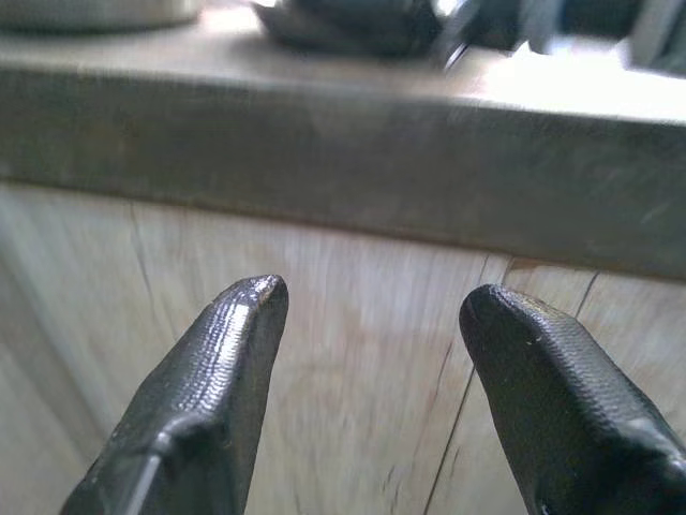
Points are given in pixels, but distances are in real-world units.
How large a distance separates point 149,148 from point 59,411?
16.31 inches

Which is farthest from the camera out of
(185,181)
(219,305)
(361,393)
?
(361,393)

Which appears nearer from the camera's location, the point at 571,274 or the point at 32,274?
the point at 571,274

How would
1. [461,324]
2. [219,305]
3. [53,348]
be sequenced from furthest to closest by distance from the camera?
[53,348]
[461,324]
[219,305]

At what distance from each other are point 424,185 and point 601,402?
0.582ft

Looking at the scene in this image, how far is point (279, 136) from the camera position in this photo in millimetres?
229

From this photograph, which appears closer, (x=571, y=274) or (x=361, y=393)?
(x=571, y=274)

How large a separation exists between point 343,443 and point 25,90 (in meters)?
0.40

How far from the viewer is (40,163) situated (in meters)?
0.28

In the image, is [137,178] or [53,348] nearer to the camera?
[137,178]

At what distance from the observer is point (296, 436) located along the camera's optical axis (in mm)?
465

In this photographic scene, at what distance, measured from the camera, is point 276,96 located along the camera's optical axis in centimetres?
21.7

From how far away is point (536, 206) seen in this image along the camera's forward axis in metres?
0.22

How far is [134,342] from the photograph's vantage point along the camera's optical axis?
1.402 feet

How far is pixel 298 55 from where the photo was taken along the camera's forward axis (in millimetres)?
268

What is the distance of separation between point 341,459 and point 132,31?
17.40 inches

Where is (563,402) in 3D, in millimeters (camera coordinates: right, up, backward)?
(32, -21, -65)

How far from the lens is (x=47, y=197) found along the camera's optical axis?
324mm

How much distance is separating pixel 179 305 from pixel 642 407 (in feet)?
1.19

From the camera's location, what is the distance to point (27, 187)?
0.30 metres

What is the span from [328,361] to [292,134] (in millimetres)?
212

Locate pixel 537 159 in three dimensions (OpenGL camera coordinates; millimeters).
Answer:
(91, 47, -207)

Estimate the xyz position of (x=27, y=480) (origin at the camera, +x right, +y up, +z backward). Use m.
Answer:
(-0.350, -0.243, -0.483)
